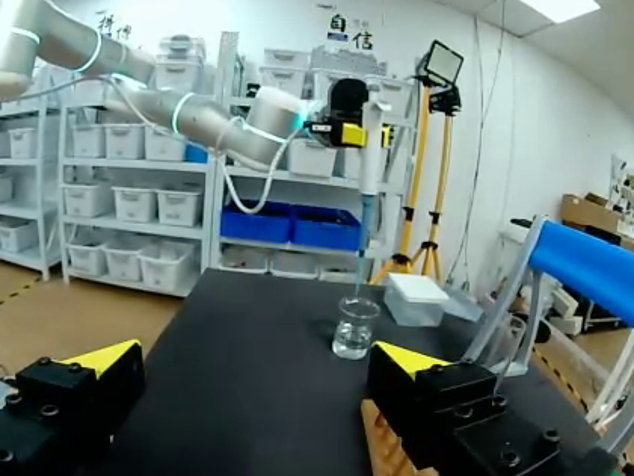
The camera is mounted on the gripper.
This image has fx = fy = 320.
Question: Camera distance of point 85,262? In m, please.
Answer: 1.81 m

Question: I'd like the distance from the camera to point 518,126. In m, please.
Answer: 2.41 m

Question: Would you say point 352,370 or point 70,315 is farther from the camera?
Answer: Point 70,315

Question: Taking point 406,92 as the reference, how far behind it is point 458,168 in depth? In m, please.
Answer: 0.66 m

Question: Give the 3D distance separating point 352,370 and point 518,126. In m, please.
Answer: 2.96 m

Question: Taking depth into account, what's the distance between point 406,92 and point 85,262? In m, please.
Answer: 2.43 m

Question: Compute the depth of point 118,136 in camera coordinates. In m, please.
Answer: 1.67 m

